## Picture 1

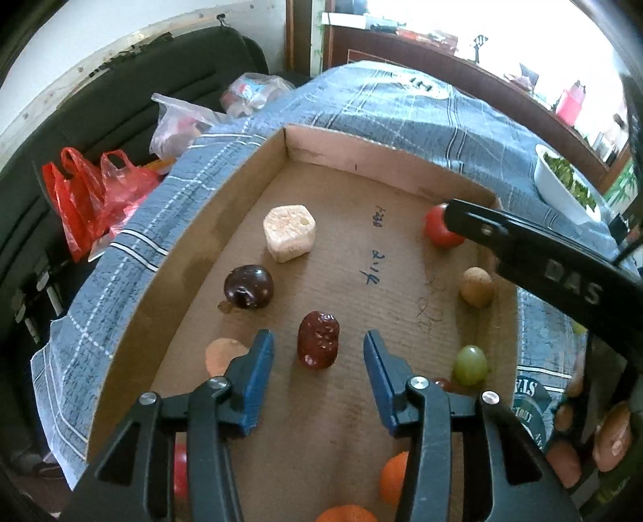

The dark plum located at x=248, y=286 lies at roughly 13cm from the camera.
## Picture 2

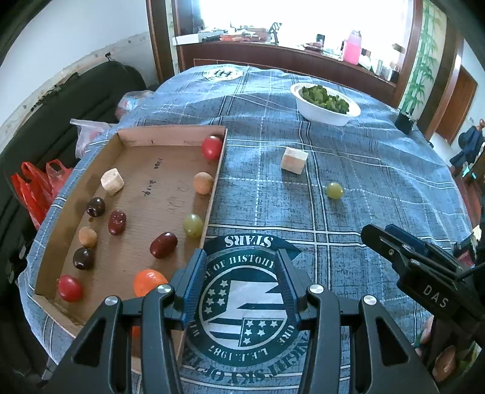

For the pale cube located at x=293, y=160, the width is 3cm.
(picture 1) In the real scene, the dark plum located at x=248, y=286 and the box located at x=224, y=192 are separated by 7cm, point to point.
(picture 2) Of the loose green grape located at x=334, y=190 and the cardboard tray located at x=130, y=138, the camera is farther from the cardboard tray.
